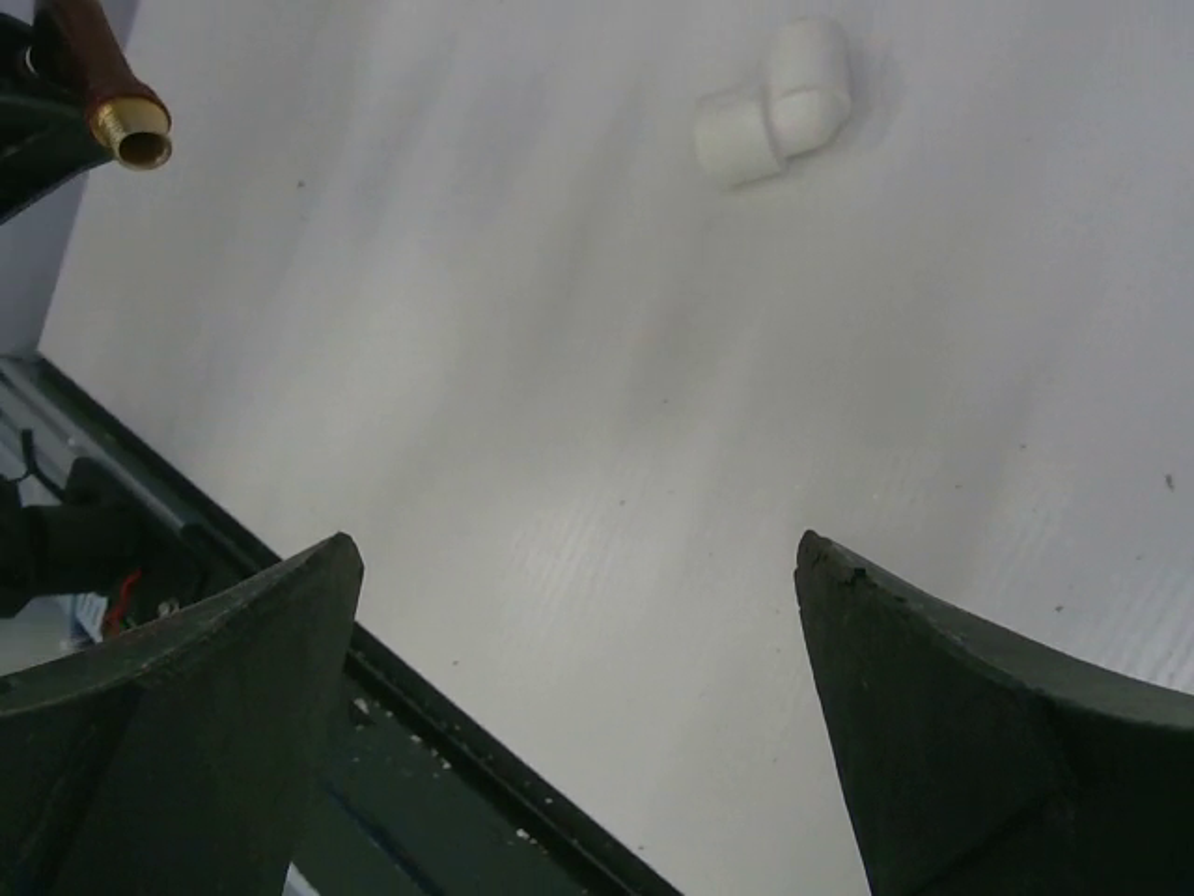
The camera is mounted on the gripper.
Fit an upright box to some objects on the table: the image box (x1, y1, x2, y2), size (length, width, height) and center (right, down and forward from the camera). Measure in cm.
1. white plastic pipe elbow: [694, 19, 853, 187]; [6.9, 4.1, 3.4]; [7.5, -13.1, 29.2] cm

